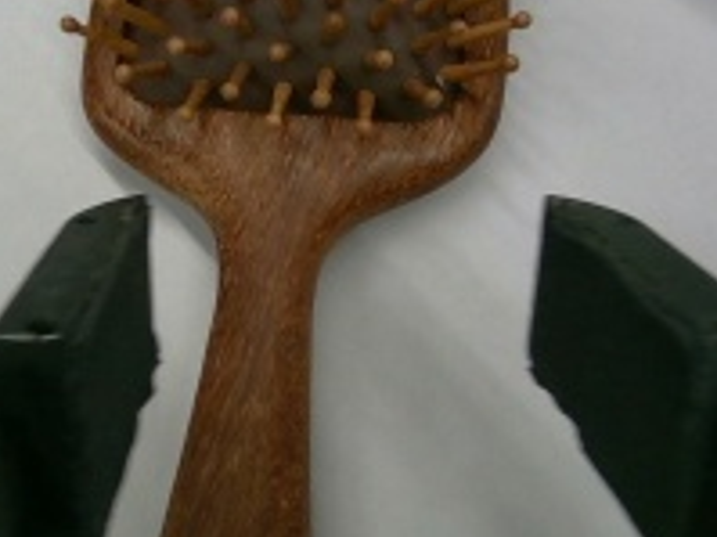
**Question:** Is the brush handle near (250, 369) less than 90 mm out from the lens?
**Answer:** no

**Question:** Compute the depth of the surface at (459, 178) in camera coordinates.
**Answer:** 161 mm

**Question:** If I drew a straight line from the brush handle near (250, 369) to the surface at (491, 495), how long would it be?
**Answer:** 50 mm

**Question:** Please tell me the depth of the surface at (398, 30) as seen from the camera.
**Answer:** 143 mm

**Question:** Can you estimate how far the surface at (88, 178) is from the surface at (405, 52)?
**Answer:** 69 mm

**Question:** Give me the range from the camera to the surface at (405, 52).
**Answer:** 142 mm

